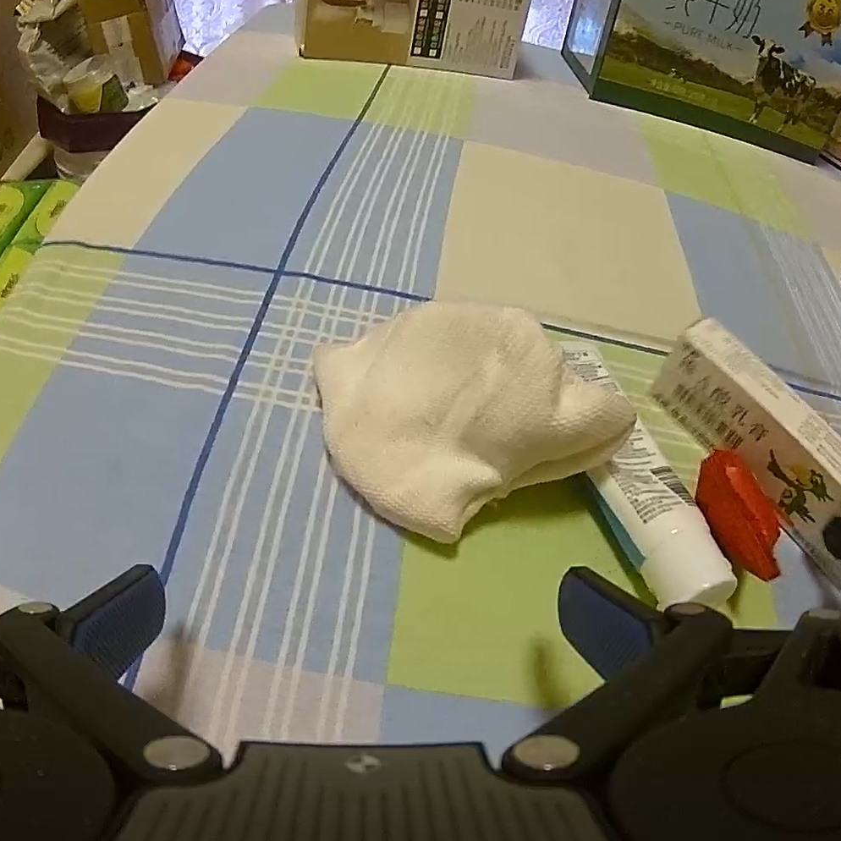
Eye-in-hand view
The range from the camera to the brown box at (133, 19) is 0.764 meters.
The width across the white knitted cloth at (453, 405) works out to 0.081 meters.
